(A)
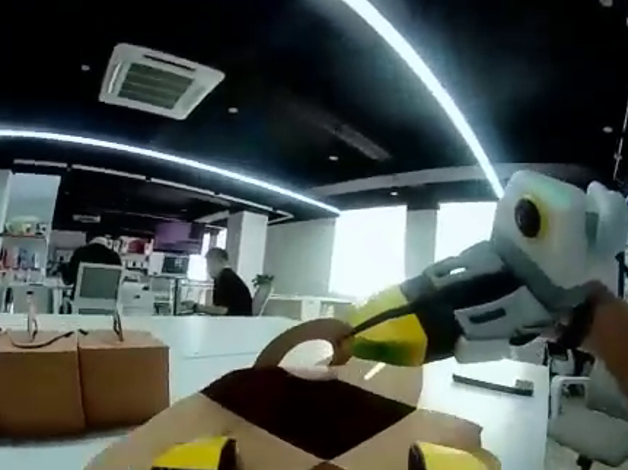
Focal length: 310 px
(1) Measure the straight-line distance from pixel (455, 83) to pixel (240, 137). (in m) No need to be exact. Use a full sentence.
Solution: Going straight from pixel (455, 83) to pixel (240, 137) covers 2.6 meters.
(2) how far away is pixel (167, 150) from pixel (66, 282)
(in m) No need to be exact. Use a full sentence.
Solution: The real-world distance between pixel (66, 282) and pixel (167, 150) is approximately 2.4 meters.
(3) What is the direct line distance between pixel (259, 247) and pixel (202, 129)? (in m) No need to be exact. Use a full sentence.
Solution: As the crow flies, pixel (259, 247) to pixel (202, 129) is 3.0 meters.
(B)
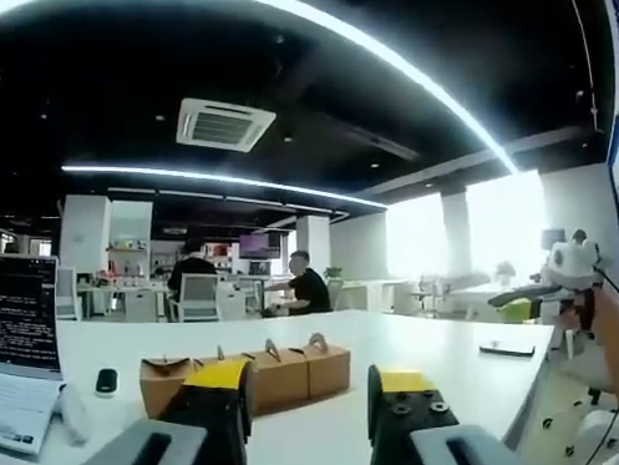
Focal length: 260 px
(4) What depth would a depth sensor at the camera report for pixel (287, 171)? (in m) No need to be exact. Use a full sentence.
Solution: Looking through the camera, pixel (287, 171) is about 4.5 meters away.
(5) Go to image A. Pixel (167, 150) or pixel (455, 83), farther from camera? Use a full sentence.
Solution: Between pixel (455, 83) and pixel (167, 150), the one that lies farther from the camera is pixel (167, 150).
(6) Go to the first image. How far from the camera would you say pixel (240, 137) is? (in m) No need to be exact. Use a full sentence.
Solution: The camera sees pixel (240, 137) at a depth of 3.7 meters.
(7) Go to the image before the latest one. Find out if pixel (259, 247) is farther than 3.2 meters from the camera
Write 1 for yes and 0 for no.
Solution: 1
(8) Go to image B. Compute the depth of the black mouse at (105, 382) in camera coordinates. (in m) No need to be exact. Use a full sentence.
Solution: Along the camera's viewing axis, the black mouse at (105, 382) is 0.3 meters out.
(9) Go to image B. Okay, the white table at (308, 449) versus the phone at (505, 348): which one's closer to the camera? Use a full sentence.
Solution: Of the white table at (308, 449) and the phone at (505, 348), nearest the camera position is the white table.
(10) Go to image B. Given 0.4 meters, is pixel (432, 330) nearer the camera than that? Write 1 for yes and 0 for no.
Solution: 0
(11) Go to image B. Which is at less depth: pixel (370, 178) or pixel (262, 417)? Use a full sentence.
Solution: Weighing pixel (370, 178) against pixel (262, 417) for camera distance, the nearer is pixel (262, 417).
